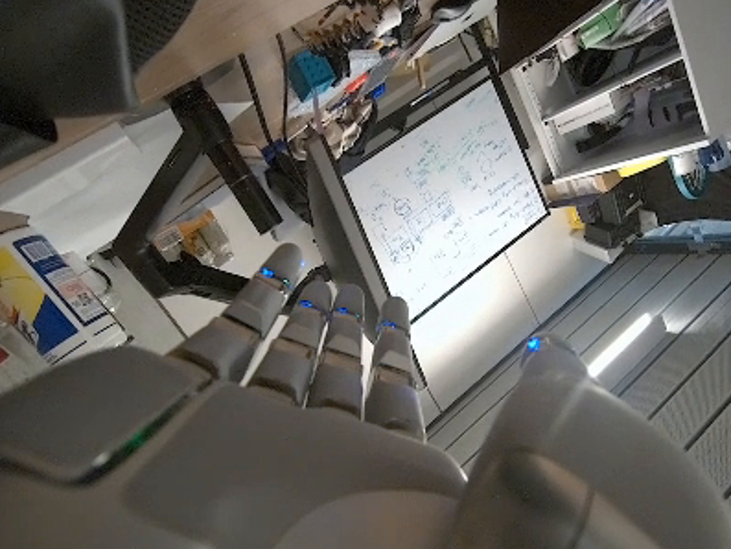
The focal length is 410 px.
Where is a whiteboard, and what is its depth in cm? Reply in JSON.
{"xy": [444, 192], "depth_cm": 222.2}
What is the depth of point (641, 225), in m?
2.67
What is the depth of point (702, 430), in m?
1.63
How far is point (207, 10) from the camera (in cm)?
34.2
